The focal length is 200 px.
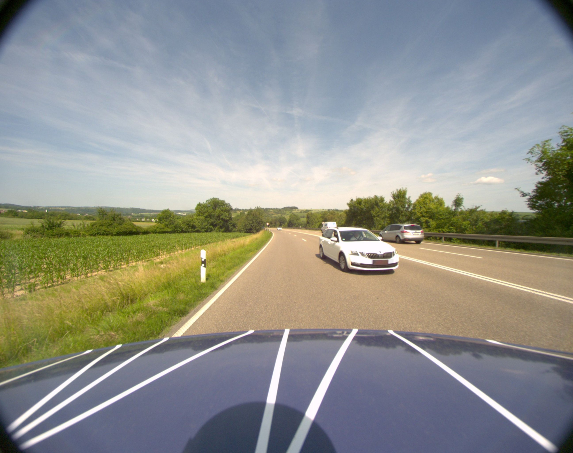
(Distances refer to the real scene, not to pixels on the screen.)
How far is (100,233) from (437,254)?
45620 millimetres

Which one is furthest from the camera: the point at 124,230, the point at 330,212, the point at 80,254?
the point at 330,212

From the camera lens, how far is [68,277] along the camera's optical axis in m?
9.99

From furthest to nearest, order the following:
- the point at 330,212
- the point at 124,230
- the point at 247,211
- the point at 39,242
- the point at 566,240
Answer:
the point at 247,211 > the point at 330,212 > the point at 124,230 > the point at 39,242 > the point at 566,240

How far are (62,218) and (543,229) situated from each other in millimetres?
51876

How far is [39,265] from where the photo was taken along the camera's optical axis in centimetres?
1072

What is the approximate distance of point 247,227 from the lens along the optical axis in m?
69.9

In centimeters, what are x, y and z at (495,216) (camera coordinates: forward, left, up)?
(1670, -1726, 102)

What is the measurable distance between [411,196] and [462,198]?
32.0 feet

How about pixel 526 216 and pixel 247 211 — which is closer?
pixel 526 216

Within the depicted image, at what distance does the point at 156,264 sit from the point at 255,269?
8491mm

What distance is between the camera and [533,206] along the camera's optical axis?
13.2m

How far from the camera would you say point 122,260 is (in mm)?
12662

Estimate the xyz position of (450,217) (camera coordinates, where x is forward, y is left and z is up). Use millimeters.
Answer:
(20415, -16494, 1182)

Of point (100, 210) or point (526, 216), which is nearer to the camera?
point (526, 216)

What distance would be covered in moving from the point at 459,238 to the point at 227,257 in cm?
1606

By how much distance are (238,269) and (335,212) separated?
5856 centimetres

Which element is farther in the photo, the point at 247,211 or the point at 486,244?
the point at 247,211

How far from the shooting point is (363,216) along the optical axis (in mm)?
40541

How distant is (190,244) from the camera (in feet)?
76.8

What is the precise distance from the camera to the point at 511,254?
34.8ft

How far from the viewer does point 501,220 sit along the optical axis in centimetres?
1467

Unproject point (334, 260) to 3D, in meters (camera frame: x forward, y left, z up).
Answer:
(7.70, -1.79, -1.20)
